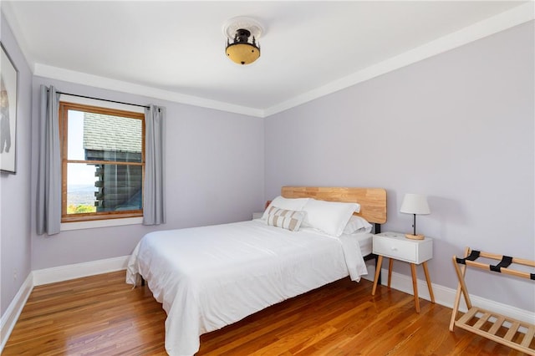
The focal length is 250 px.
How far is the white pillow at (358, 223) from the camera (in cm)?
288.7
